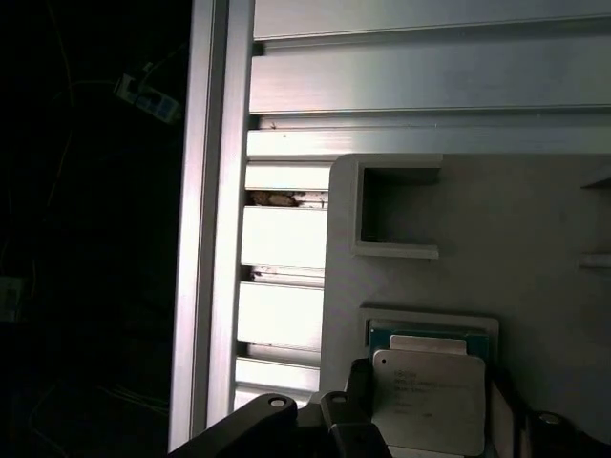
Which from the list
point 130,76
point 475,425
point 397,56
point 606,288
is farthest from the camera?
point 130,76

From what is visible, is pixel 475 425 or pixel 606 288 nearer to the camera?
pixel 475 425

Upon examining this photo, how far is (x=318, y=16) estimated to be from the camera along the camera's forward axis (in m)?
0.191

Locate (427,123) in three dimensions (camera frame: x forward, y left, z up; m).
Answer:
(0.178, -0.058, 0.053)

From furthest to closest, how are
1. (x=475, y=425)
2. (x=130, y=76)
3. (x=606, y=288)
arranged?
(x=130, y=76) → (x=606, y=288) → (x=475, y=425)

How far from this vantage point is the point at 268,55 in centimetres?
19.8

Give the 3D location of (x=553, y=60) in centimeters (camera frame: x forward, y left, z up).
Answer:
(16.5, -11.0, 7.7)

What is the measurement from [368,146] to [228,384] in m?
0.140

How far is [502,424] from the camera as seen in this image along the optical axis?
0.113 metres

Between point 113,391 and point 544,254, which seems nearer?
point 544,254

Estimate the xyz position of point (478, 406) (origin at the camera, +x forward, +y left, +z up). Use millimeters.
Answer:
(126, -59, -57)

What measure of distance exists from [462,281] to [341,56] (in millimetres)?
123

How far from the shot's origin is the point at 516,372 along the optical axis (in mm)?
160

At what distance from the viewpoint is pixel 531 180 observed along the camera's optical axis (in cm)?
16.2

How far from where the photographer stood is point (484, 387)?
5.05 inches

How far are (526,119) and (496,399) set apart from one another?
120mm

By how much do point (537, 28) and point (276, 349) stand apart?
0.193 meters

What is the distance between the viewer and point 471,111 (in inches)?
6.80

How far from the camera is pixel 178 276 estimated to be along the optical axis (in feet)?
0.675

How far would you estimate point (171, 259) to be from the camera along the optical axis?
1.075 meters

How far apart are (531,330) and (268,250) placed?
12.4cm

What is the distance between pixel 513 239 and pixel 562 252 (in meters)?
0.020

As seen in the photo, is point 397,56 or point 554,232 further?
point 397,56
